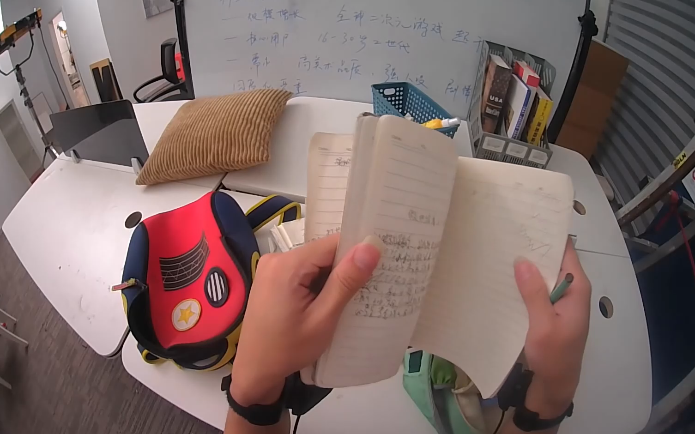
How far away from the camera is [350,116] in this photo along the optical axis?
979 mm

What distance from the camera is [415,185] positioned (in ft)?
0.605

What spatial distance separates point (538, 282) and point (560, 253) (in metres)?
0.029

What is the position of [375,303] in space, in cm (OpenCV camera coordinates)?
(2.0, 6.1, 19.3)

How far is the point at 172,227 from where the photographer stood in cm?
47.9

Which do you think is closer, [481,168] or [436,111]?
[481,168]

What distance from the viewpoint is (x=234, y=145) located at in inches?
24.17

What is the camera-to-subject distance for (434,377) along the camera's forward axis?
0.338 meters

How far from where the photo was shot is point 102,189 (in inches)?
25.04

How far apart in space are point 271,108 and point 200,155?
240mm

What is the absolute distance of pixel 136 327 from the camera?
0.325 meters

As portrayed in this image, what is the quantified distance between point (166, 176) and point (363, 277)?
68.6 cm

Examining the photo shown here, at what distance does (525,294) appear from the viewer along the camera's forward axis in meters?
0.185

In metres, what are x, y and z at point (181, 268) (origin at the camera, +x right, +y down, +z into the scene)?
(-0.308, 0.099, 0.458)

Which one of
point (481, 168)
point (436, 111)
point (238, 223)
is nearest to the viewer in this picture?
point (481, 168)

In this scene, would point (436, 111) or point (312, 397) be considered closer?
point (312, 397)

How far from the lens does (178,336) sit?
1.200 ft

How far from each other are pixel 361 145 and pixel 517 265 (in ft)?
0.518

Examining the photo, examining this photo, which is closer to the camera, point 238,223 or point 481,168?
point 481,168

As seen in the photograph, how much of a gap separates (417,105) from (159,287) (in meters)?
0.800

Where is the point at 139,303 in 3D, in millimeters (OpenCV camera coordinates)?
(-330, 144, 348)

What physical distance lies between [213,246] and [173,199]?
32.5cm

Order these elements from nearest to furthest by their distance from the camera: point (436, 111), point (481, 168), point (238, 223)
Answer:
1. point (481, 168)
2. point (238, 223)
3. point (436, 111)
